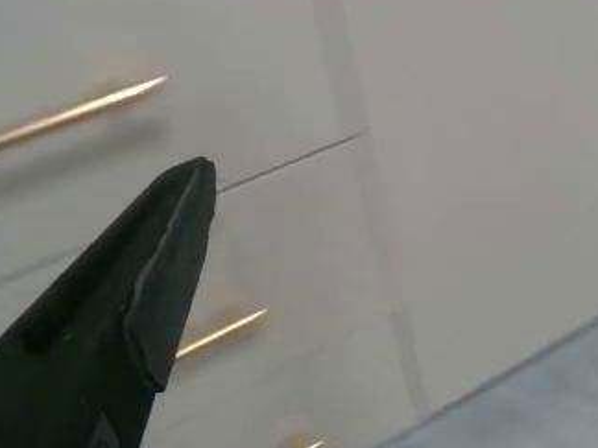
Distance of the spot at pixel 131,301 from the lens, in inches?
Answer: 3.6 inches
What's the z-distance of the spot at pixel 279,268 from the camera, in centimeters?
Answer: 58.9 centimeters
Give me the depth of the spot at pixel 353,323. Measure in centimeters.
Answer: 67.7 centimeters
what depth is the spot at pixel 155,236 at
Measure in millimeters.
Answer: 103 millimeters
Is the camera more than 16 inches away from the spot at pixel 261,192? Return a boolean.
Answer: true
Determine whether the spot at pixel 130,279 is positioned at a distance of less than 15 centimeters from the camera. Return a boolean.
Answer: true
